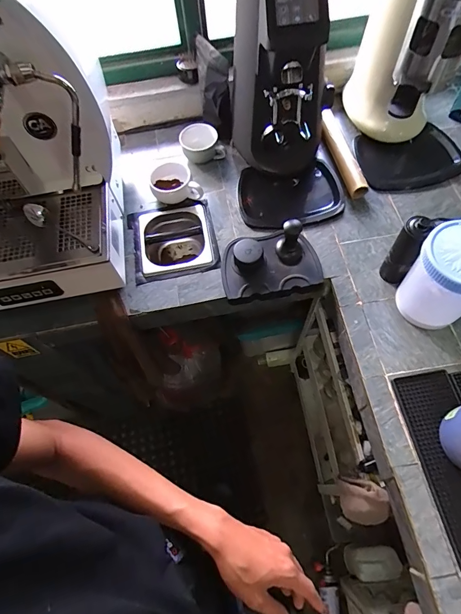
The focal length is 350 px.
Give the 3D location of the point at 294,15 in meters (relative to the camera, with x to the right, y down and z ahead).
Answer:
(0.103, -0.466, 0.565)

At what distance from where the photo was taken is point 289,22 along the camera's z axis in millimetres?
574

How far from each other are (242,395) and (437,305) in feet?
3.35

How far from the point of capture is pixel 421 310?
628mm

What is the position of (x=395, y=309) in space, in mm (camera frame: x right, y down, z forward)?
(327, 5, 702)

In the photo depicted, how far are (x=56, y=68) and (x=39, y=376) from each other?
717mm

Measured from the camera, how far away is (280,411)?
148.4 centimetres

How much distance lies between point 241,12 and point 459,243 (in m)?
0.62

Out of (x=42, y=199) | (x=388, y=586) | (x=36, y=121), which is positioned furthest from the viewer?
(x=388, y=586)

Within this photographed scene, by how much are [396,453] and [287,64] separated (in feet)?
2.31

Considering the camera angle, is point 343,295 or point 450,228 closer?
point 450,228

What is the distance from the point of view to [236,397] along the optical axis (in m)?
1.50

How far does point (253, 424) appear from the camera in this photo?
4.831ft

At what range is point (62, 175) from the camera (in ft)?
2.17

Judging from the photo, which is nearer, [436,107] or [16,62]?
[16,62]

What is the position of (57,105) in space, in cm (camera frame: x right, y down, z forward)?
(-25.4, -29.6, 52.0)

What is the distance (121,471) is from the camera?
461 millimetres

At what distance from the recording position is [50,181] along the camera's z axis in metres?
0.68

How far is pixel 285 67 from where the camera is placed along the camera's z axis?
64.3 cm

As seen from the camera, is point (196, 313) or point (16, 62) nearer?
point (16, 62)

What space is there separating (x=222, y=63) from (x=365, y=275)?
0.56m

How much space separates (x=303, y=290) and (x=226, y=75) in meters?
0.52

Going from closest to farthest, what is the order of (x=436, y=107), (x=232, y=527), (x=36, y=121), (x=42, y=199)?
1. (x=232, y=527)
2. (x=36, y=121)
3. (x=42, y=199)
4. (x=436, y=107)
